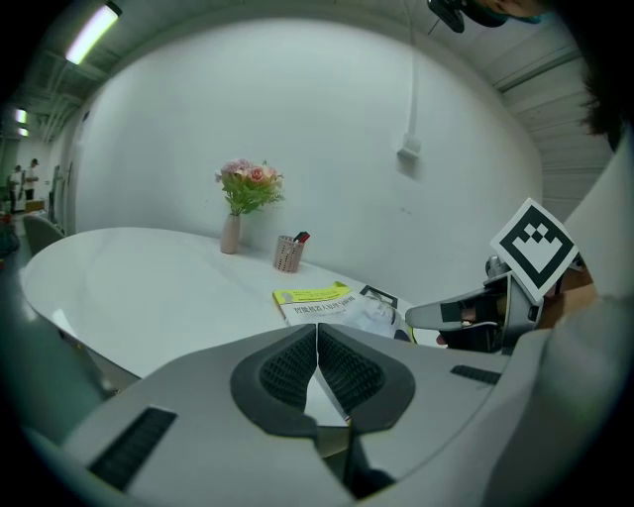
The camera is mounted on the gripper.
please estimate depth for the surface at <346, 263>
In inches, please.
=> Approximately 24.0 inches.
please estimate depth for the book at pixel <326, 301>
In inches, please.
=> Approximately 12.5 inches.
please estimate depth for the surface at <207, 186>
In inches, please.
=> Approximately 20.3 inches.
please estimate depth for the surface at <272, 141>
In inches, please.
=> Approximately 19.4 inches.
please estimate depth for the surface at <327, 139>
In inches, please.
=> Approximately 19.7 inches.
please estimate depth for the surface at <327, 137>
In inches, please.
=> Approximately 19.6 inches.
